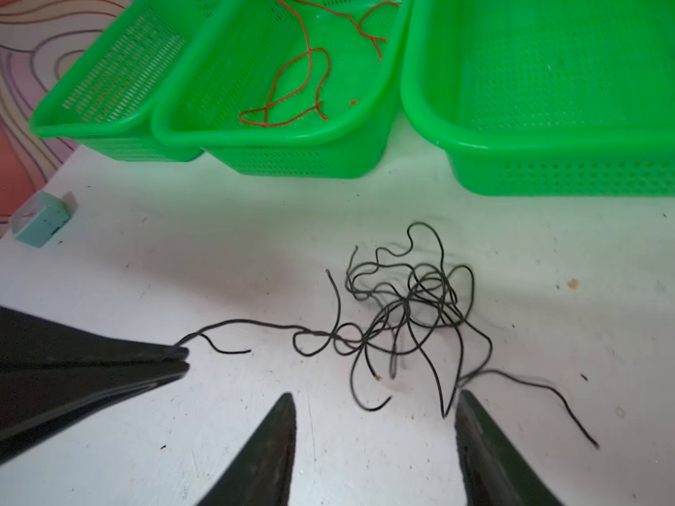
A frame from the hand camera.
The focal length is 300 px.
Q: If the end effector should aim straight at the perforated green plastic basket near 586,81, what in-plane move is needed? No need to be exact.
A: right by 0.21 meters / up by 0.08 meters
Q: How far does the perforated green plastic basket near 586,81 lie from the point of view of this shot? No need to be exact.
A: 0.29 meters
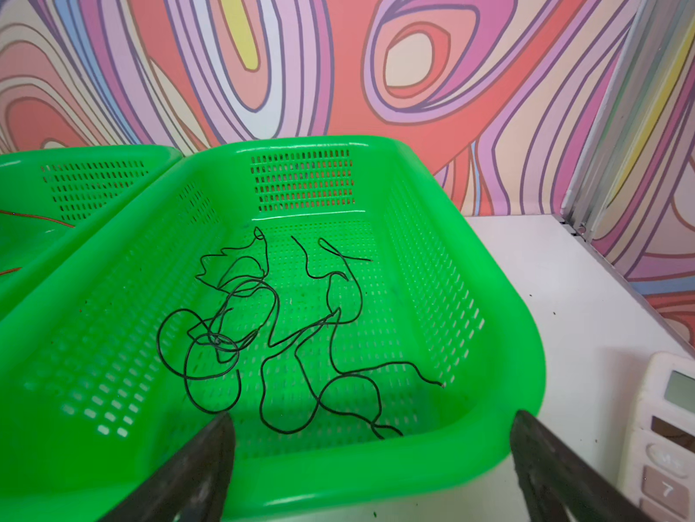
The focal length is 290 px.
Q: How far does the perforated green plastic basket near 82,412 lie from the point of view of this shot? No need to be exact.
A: 0.17 meters
